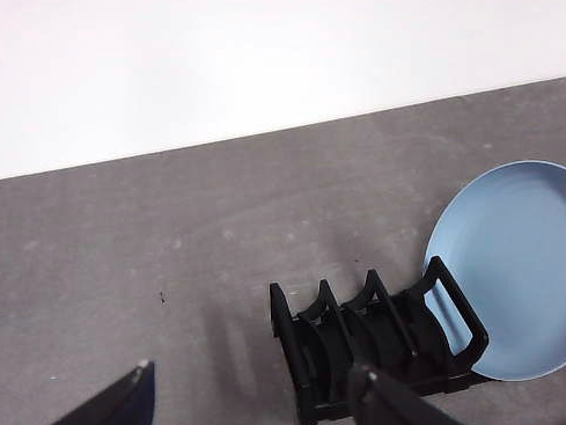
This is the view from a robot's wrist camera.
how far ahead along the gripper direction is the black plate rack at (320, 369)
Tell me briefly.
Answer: Around 344 mm to go.
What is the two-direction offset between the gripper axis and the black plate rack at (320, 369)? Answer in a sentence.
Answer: The gripper should go 67 mm right and 205 mm down.
